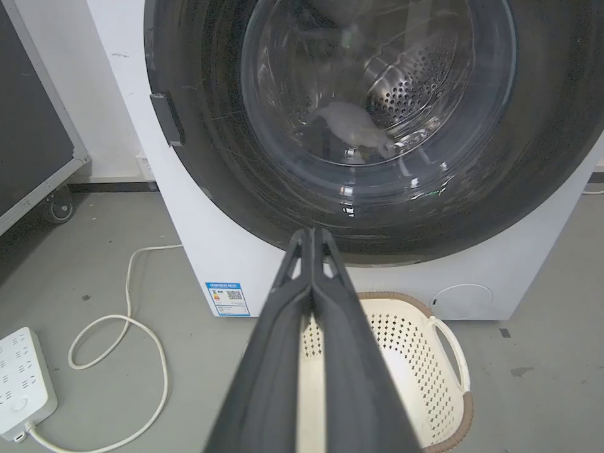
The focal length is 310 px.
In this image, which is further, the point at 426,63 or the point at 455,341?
the point at 455,341

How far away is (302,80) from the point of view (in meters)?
0.38

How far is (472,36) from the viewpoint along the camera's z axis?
0.31 metres

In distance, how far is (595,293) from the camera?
0.65 m

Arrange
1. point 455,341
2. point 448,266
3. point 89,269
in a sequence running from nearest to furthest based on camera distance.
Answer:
1. point 455,341
2. point 448,266
3. point 89,269

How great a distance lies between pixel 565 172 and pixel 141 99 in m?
0.51

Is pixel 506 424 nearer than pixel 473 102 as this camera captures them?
No

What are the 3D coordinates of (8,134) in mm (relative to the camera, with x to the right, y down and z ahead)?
(-808, -254, 835)

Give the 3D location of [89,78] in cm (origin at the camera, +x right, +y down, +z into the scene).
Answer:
(-65.8, -45.8, 94.1)

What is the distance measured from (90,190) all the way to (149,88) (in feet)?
3.49

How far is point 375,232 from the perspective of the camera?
42.5 centimetres

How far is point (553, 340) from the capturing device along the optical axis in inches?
23.00

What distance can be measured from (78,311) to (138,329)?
198mm

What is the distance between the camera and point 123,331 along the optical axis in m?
0.71

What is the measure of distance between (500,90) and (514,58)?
3.6 cm

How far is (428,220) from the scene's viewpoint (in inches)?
15.74

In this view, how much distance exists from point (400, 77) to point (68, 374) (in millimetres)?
826

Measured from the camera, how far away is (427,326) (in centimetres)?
49.3

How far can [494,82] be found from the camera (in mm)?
326

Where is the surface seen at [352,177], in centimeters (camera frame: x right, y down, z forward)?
(7.5, -7.3, 45.8)

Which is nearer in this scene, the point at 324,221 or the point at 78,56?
the point at 324,221

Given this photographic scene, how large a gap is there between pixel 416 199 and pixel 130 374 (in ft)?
2.10

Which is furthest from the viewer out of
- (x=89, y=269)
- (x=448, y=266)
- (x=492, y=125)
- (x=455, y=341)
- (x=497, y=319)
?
(x=89, y=269)
